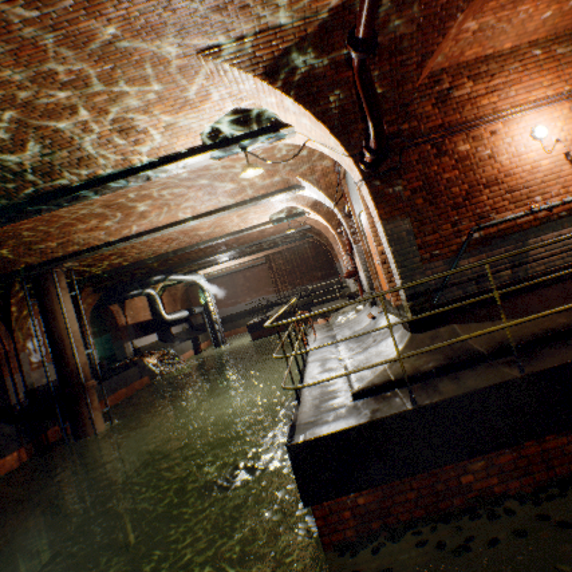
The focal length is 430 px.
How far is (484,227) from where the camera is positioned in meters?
6.81

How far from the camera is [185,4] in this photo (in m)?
4.21

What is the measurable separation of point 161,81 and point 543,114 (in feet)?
19.9

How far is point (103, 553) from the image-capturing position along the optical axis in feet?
49.2

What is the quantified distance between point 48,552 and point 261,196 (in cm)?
1294

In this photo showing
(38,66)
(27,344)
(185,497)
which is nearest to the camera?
(38,66)

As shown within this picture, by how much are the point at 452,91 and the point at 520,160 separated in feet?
5.31

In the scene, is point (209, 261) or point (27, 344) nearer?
point (27, 344)

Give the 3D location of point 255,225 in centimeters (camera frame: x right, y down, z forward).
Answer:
(-120, -252, 1735)

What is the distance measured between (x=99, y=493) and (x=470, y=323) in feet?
45.5

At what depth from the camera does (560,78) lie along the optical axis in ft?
22.0

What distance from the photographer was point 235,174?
35.1ft

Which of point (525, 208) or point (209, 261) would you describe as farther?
point (209, 261)

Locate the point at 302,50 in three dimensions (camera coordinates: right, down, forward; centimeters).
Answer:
(22, -314, 545)

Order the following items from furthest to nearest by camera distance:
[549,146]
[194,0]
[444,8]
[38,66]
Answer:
[549,146]
[444,8]
[38,66]
[194,0]

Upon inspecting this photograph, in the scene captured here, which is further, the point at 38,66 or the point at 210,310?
the point at 210,310

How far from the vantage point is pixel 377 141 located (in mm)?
5545

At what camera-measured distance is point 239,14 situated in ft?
15.2

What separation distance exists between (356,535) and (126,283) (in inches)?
806

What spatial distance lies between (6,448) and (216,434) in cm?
1277

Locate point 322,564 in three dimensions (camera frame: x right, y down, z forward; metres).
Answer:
(0.89, 6.49, 10.58)

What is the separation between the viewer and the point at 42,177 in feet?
23.3

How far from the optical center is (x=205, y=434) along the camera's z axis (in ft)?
83.4
